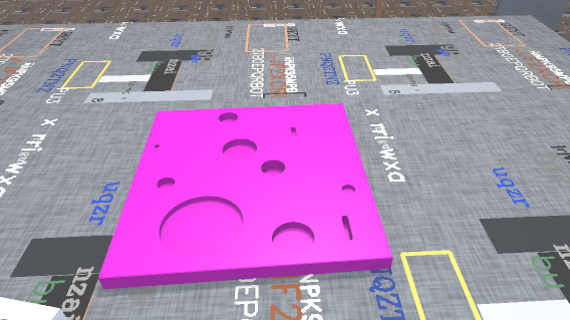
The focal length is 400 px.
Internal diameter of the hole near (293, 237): 2.7 centimeters
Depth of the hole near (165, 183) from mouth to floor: 0.6 centimeters
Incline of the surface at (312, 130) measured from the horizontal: 0°
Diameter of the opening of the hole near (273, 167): 1.9 centimeters
